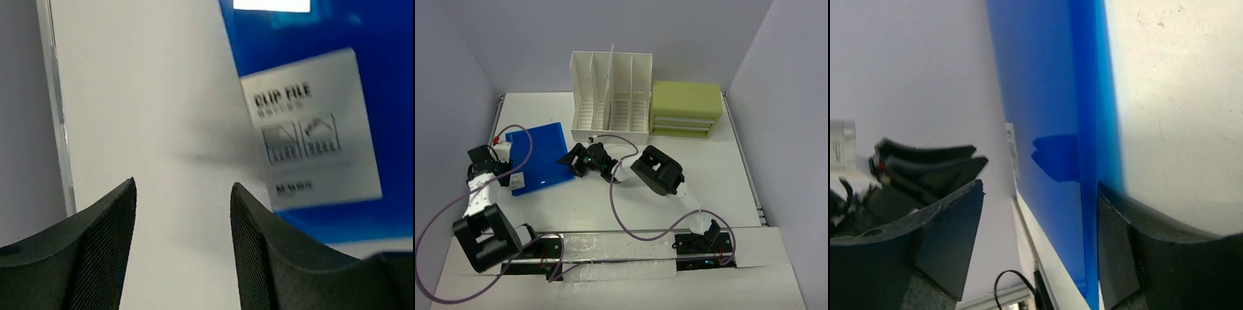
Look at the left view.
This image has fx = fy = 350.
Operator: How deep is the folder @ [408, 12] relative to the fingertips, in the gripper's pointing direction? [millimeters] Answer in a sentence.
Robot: The forward offset of the folder @ [408, 12] from the gripper's fingertips along the gripper's pointing direction is 57 mm.
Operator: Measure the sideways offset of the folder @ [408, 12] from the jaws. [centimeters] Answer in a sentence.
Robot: The lateral shift required before the jaws line up with the folder @ [408, 12] is 9.6 cm right.
